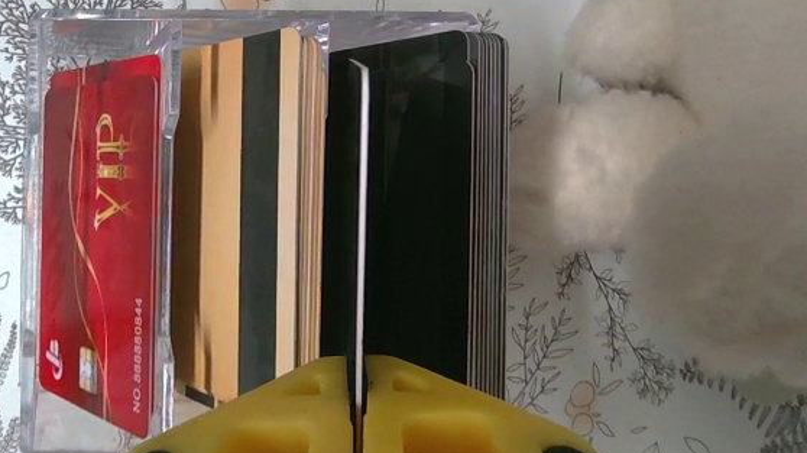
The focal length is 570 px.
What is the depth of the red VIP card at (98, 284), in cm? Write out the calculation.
Physical size ≈ 8.9 cm
Opposite edges: (95, 413), (104, 64)
Size in pixels = √((104 - 95)² + (413 - 64)²) = 349 px
Depth = focal length · physical size / size in pixels = 570 · 8.9 / 349 = 14.5 cm
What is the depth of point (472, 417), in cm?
7.0
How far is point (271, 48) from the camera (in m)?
0.126
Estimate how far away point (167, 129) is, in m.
0.130
